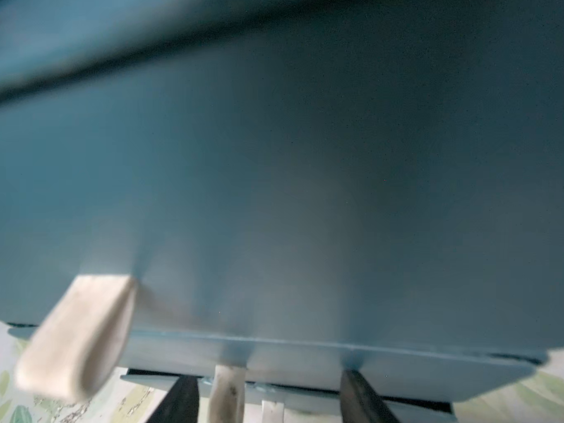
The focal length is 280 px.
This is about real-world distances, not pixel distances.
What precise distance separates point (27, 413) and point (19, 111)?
33.8cm

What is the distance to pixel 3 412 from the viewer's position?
0.236 meters

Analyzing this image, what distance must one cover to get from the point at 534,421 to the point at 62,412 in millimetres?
350

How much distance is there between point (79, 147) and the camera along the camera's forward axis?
3.5 centimetres

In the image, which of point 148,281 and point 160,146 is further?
point 148,281

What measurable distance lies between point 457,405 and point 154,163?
22.7 cm

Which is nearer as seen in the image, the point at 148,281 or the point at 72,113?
the point at 72,113

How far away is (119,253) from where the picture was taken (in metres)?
0.048

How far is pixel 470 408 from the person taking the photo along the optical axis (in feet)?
0.586

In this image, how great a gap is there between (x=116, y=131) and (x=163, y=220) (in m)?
0.013

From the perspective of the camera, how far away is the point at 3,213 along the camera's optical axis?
4.2 centimetres

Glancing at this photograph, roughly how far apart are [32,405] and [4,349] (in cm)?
8.8

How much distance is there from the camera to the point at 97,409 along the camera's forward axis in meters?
0.221

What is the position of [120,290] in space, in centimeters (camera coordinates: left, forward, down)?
(3.0, 4.9, 1.4)

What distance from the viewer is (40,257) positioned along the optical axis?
5.0 cm

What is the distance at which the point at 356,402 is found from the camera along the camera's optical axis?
0.078 m

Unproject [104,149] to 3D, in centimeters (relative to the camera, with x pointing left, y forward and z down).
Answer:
(2.3, 3.5, -0.7)

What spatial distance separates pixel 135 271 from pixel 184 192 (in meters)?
0.025

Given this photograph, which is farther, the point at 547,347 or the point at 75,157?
the point at 547,347

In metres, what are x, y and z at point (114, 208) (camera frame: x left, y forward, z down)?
(0.025, 0.040, 0.000)

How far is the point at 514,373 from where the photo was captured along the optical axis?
0.073m
